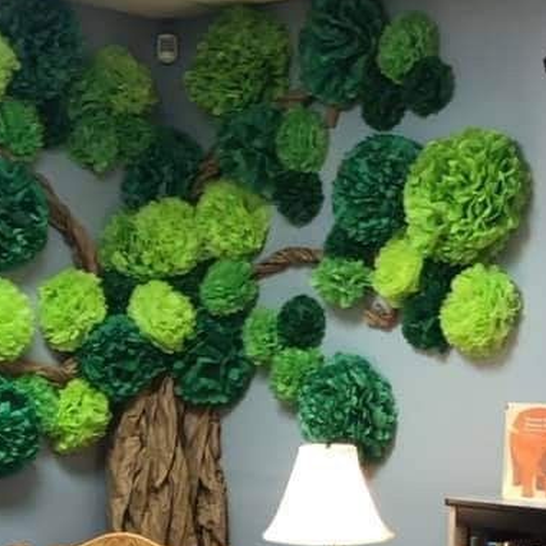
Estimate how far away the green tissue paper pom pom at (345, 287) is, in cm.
468.9
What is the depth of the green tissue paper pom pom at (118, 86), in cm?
502.3
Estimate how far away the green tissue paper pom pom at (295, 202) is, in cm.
483.6
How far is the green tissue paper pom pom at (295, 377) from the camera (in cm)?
487.5
